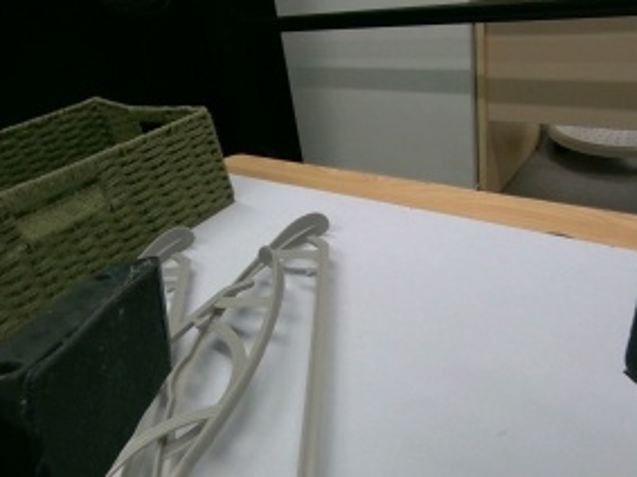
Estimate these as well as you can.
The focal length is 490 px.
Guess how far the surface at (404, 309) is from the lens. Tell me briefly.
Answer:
388 millimetres.
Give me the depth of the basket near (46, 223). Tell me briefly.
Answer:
Estimated at 474 millimetres.
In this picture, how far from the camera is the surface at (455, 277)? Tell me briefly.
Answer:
Approximately 409 millimetres.
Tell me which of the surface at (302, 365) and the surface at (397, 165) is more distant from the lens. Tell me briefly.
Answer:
It's the surface at (397, 165).
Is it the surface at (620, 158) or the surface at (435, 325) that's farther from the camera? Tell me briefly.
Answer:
The surface at (620, 158) is farther.
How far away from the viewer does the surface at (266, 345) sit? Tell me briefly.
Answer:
The depth is 375 millimetres.
